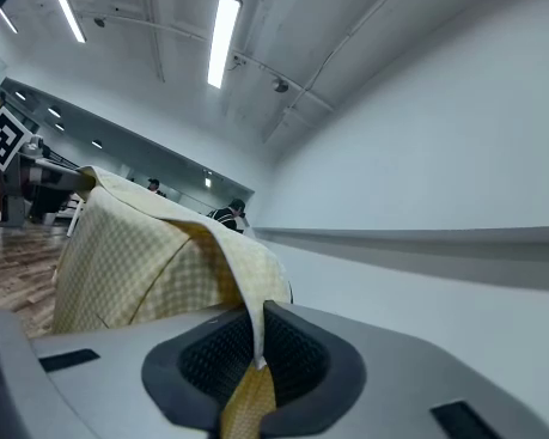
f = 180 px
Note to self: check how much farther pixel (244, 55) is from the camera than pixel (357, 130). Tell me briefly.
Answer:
Just about 0.27 meters.
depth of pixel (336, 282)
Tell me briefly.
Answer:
Roughly 1.16 meters from the viewpoint.
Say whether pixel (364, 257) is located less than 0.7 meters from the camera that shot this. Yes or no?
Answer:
No.
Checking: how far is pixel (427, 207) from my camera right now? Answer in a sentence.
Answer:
I'd say 0.66 meters.
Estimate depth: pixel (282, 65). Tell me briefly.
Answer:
Looks like 1.86 meters.
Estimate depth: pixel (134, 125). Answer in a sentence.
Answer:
Its depth is about 2.56 meters.
